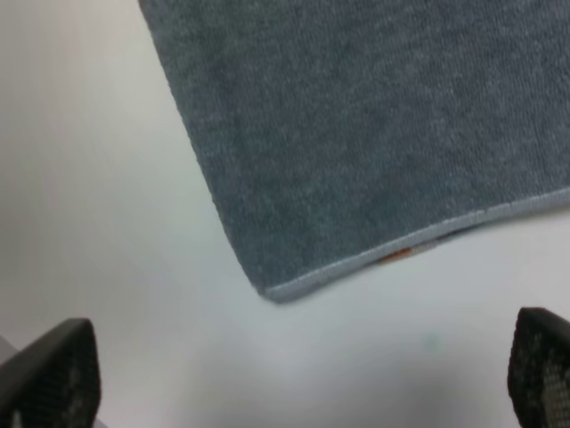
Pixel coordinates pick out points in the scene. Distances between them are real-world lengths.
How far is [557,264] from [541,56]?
0.100m

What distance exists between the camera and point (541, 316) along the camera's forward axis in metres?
0.118

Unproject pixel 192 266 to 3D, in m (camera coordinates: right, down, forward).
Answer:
(-0.046, 0.025, 0.267)

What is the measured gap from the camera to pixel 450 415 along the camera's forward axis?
290 mm

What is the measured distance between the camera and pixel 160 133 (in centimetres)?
25.2

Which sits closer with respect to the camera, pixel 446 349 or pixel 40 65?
pixel 40 65

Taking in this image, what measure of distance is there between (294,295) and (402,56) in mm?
125

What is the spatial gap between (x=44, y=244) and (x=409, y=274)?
0.178m

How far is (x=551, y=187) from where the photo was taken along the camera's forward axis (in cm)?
25.9

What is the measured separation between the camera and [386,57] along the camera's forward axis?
0.807 ft

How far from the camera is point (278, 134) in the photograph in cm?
25.1

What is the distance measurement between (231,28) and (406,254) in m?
0.135

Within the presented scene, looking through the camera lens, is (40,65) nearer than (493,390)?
Yes

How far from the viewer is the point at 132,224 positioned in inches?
10.27

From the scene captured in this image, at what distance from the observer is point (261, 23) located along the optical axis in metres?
0.238

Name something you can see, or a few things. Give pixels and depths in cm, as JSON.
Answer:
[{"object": "orange label", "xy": [396, 254], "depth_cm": 27.0}]

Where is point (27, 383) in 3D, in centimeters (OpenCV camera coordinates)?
(-4.5, 2.9, 9.5)
